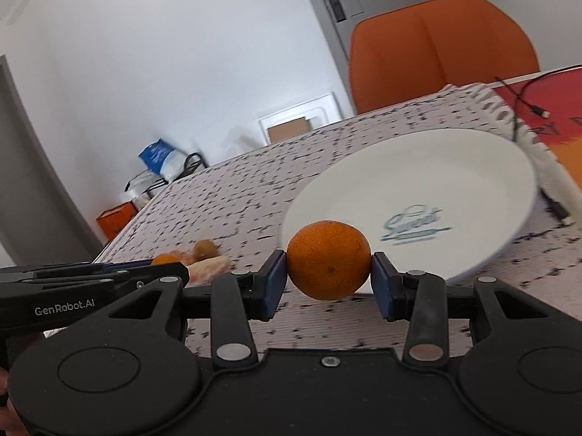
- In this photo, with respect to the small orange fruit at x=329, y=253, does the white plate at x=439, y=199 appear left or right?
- right
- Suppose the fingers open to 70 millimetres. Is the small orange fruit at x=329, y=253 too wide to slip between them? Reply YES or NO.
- NO
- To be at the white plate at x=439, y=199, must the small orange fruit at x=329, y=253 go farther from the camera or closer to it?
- farther
